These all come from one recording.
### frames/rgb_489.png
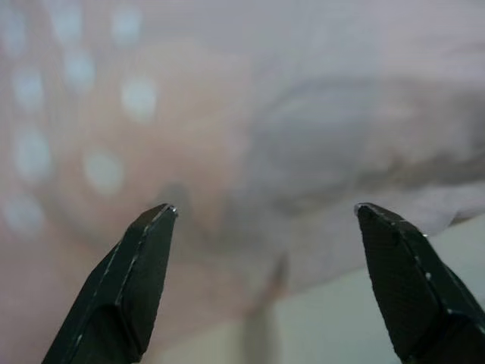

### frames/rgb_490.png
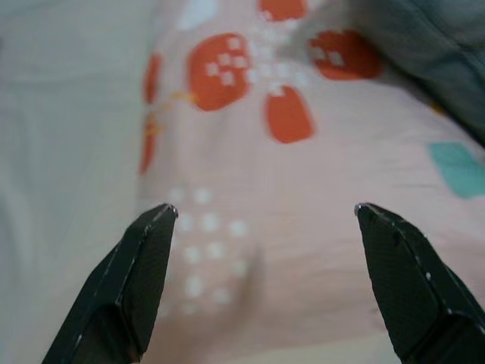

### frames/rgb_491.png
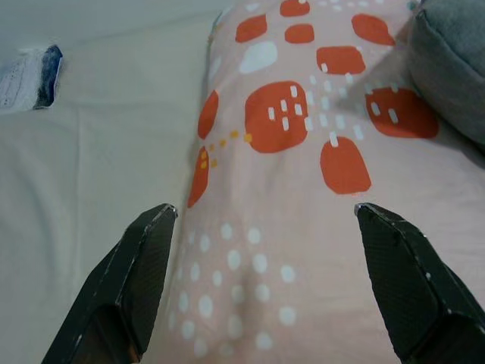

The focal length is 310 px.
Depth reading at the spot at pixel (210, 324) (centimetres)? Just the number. 23.9
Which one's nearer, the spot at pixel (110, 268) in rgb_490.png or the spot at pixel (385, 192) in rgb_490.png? spot at pixel (110, 268) in rgb_490.png
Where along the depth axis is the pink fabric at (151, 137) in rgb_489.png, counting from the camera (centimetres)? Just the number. 11.0
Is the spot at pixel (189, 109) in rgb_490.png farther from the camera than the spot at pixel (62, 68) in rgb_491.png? no
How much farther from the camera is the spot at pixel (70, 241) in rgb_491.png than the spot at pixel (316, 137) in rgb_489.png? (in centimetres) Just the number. 33.3
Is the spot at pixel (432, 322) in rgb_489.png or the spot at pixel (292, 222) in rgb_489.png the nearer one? spot at pixel (432, 322) in rgb_489.png
